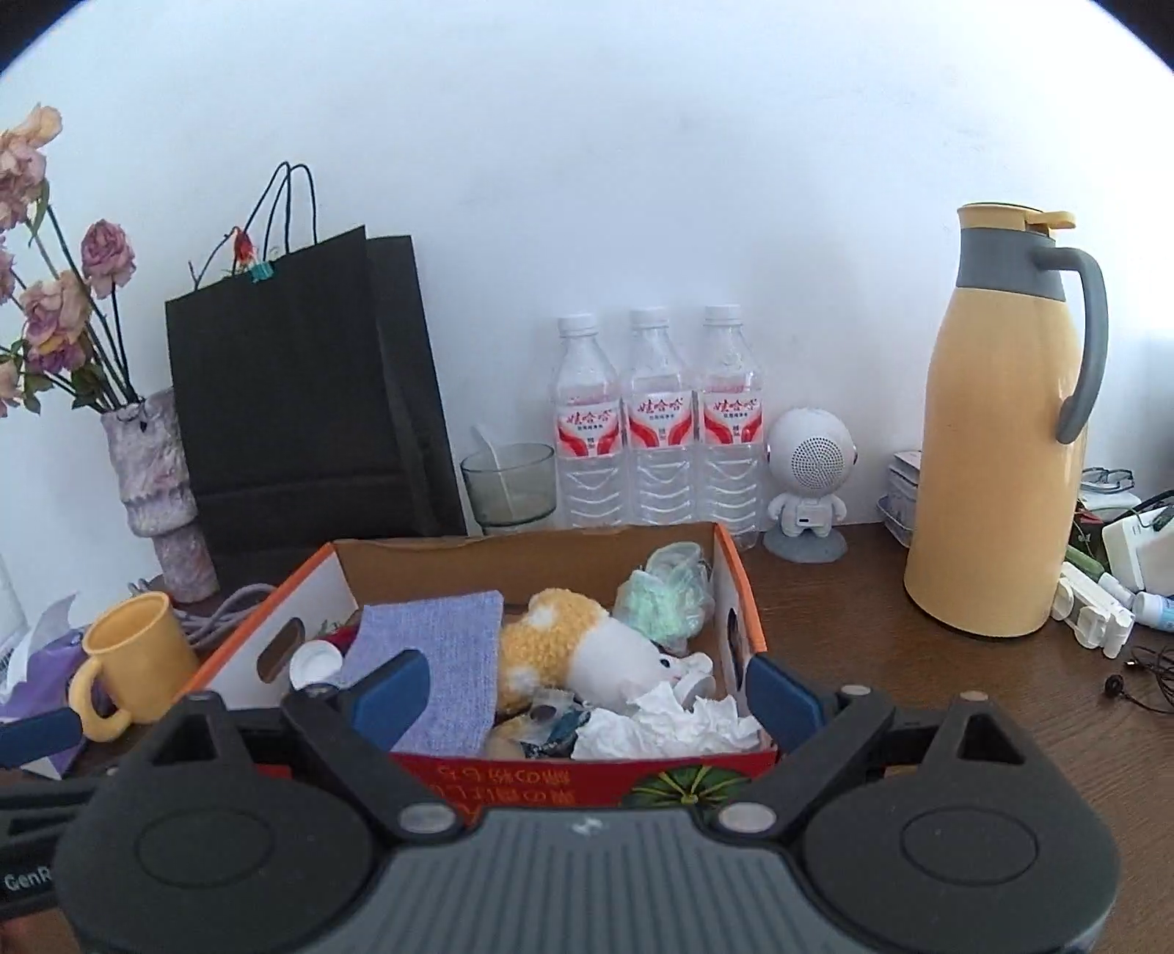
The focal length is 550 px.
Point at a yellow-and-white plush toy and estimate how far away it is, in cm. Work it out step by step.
Pixel: (569, 643)
Edge pixels: (499, 651), (659, 651)
Size in pixels = 659 − 499 = 160 px
Physical size ≈ 9.4 cm
Distance from the camera = focal length × physical size ÷ size in pixels = 550 × 9.4 ÷ 160 = 32.3 cm
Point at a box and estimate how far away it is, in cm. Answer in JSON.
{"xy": [348, 574], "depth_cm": 44.6}
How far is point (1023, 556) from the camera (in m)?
0.299
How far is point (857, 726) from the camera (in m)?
0.075
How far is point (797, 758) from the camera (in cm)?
6.9
